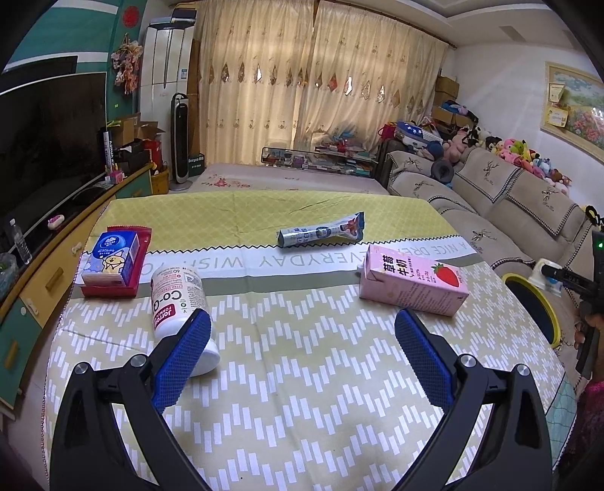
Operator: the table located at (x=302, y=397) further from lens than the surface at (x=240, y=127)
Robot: nope
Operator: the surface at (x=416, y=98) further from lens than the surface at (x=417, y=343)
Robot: yep
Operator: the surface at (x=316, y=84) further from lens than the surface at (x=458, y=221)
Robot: yep
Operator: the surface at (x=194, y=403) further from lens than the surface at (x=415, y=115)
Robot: nope
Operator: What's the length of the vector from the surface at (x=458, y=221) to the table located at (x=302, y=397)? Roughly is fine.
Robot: about 1.4 m
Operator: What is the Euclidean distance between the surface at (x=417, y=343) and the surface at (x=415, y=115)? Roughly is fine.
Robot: about 3.1 m
